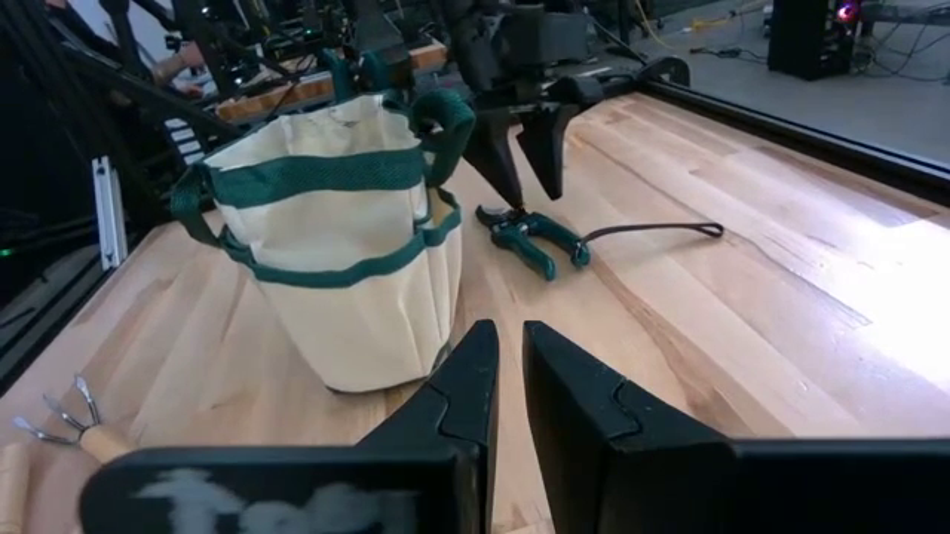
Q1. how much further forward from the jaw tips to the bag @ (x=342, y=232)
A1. The along-axis distance from the fingertips to the bag @ (x=342, y=232) works out to 128mm.

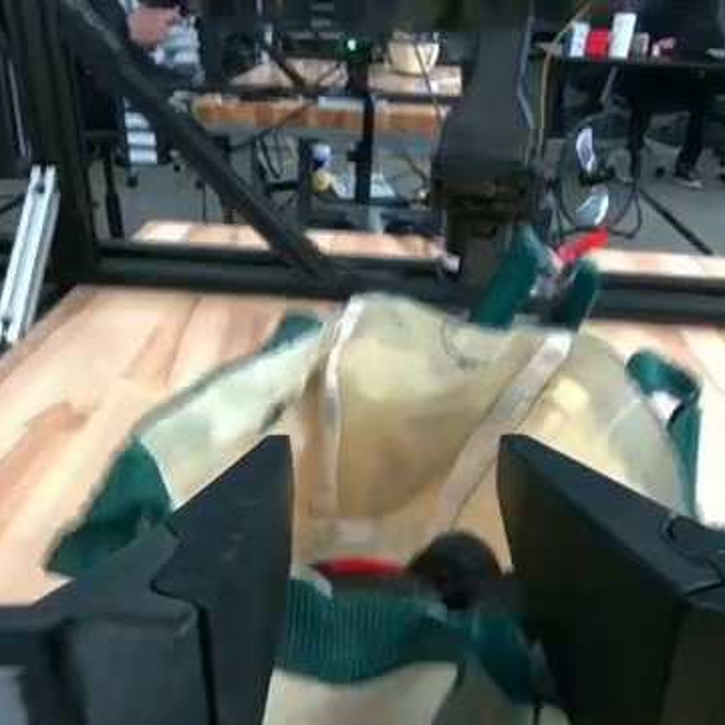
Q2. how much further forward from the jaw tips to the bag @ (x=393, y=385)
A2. The along-axis distance from the fingertips to the bag @ (x=393, y=385) works out to 136mm.

